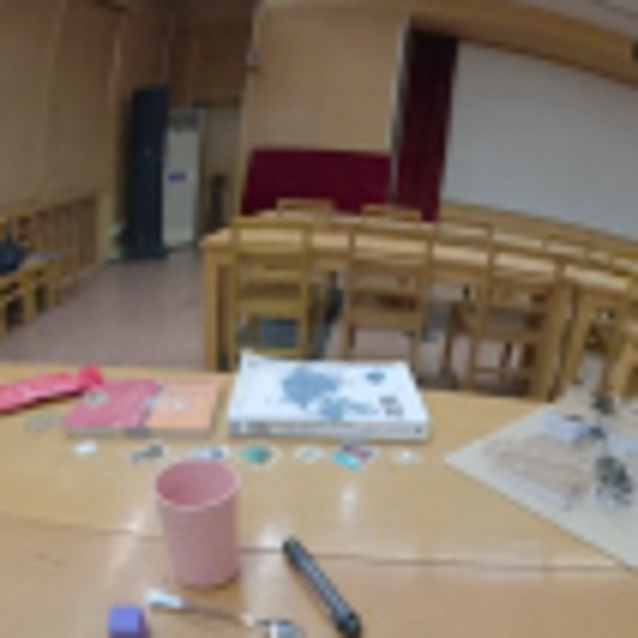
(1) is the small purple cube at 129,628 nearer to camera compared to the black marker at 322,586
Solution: Yes
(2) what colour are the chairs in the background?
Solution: light wood / yellowish brown
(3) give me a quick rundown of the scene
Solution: A light wooden table in the foreground holds an assortment of small items, with a row of stickers or cutouts across the middle. Behind it are more wooden tables and chairs in what looks like a classroom or meeting hall, with a large pale screen on the right.
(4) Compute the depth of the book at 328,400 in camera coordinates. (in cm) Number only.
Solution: 76.4
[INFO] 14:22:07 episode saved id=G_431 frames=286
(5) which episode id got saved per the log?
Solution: G_431
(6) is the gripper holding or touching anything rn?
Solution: No gripper is visible in the frame, so I can't see it holding or touching anything.
